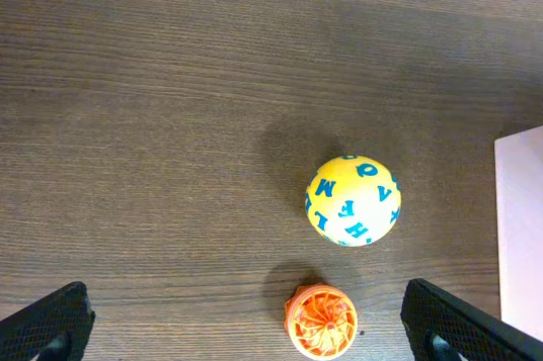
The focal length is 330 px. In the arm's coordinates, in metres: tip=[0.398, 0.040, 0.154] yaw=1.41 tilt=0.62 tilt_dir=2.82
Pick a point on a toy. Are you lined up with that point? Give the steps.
Toy: pixel (320, 308)
Going straight down, the gripper lands at: (224, 258)
Offset right in the picture: about 0.070 m
Offset up in the picture: about -0.034 m
Picture right, in the arm's axes = (cos(yaw), sin(yaw)) = (cos(1.41), sin(1.41)) = (0.160, 0.987)
Picture up, in the arm's axes = (-sin(yaw), cos(yaw)) = (-0.987, 0.160)
Move = offset right * picture right + offset up * picture up = 0.070 * (0.160, 0.987) + (-0.034) * (-0.987, 0.160) = (0.045, 0.064) m
Goal = tip + move = (0.398, 0.040) + (0.045, 0.064) = (0.443, 0.104) m
Distance to move = sqrt(0.045^2 + 0.064^2) = 0.078 m
Lined up (within 0.02 m)? 0.078 >= 0.02, so no
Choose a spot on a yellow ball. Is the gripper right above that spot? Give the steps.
Yellow ball: pixel (354, 197)
Going straight down, the gripper lands at: (224, 258)
Offset right in the picture: about 0.080 m
Offset up in the picture: about 0.043 m
Picture right, in the arm's axes = (cos(yaw), sin(yaw)) = (cos(1.41), sin(1.41)) = (0.160, 0.987)
Picture up, in the arm's axes = (-sin(yaw), cos(yaw)) = (-0.987, 0.160)
Move = offset right * picture right + offset up * picture up = 0.080 * (0.160, 0.987) + 0.043 * (-0.987, 0.160) = (-0.030, 0.086) m
Goal = tip + move = (0.398, 0.040) + (-0.030, 0.086) = (0.368, 0.126) m
Distance to move = sqrt((-0.030)^2 + 0.086^2) = 0.091 m
Lined up (within 0.02 m)? 0.091 >= 0.02, so no
